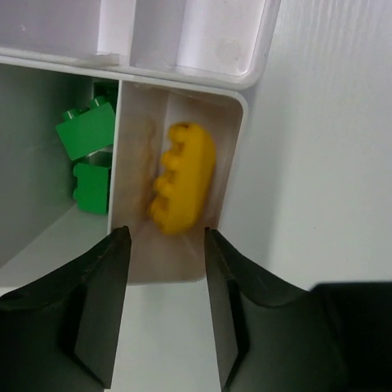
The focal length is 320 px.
Query: Straight-line distance, gripper fingertips to the tray at (257, 57)? A rough figure will do.
Result: About 12 centimetres straight-line.
